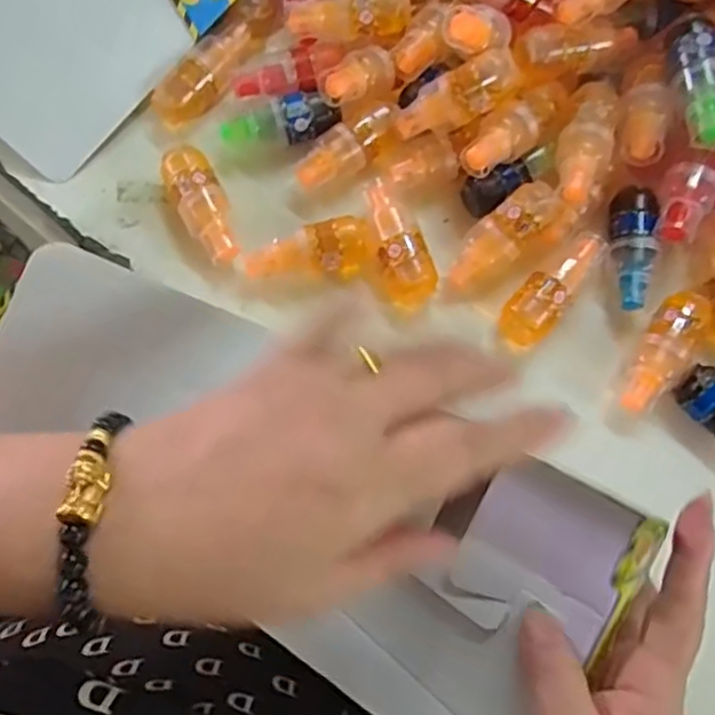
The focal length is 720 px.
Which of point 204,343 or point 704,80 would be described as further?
point 704,80

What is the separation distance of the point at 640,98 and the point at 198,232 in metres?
0.28

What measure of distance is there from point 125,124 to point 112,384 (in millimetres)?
238

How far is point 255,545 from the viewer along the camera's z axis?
20.3cm

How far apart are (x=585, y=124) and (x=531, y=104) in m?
0.03

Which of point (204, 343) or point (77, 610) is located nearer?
point (77, 610)

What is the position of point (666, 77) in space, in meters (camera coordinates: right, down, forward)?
(0.185, -0.168, 0.427)

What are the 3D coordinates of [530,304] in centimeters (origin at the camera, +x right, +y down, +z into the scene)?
(10.2, -3.1, 42.2)

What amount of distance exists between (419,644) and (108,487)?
19.9 cm

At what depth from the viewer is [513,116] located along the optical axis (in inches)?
16.61

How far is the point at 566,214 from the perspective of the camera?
1.440 ft

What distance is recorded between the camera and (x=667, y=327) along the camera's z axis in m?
0.42

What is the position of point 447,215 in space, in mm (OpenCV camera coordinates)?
(58, -91, 460)

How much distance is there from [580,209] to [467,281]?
8.3 cm

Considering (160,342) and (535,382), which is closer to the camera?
(160,342)

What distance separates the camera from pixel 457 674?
0.34 meters

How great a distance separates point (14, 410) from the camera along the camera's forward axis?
286mm

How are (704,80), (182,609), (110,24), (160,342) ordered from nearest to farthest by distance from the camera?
(182,609) → (160,342) → (704,80) → (110,24)

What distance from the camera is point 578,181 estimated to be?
0.41m

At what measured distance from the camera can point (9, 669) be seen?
0.20m

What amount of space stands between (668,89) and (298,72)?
227 mm

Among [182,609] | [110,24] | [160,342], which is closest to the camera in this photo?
[182,609]

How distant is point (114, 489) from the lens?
210 millimetres
